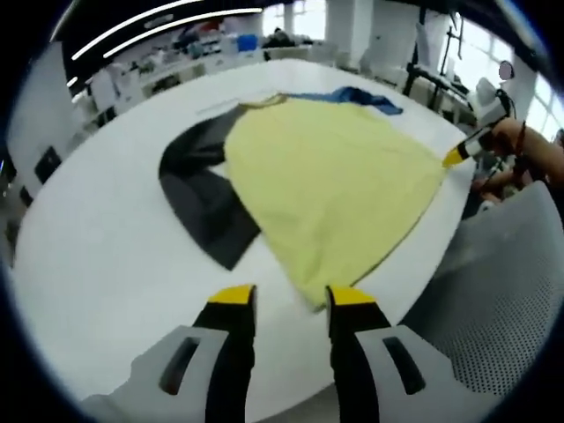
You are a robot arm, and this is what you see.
Q1. From where the camera sits, does the blue garment @ x=366, y=99 lie nearer than the dark grey template @ x=198, y=198? Answer yes or no.
A1. No

Q2. From where the camera sits, does the yellow garment @ x=335, y=189 lie nearer than the surface at x=328, y=128? Answer yes or no.
A2. Yes

Q3. From where the camera sits, does the surface at x=253, y=85 lie nearer than the surface at x=225, y=115? Answer yes or no.
A3. No

Q4. From where the camera sits, does the surface at x=338, y=305 lie nearer than the surface at x=257, y=84? Answer yes or no.
A4. Yes

Q5. Judging from the image, how far is the surface at x=253, y=85 from the blue garment @ x=366, y=99? No need to be exact.
A5. 37 centimetres

Q6. Find the distance between the surface at x=401, y=207 and the camera. No need to be exact.
A6. 21 centimetres

Q7. I'd like the distance from the camera to the surface at x=324, y=215. No need to be exact.
A7. 20 centimetres

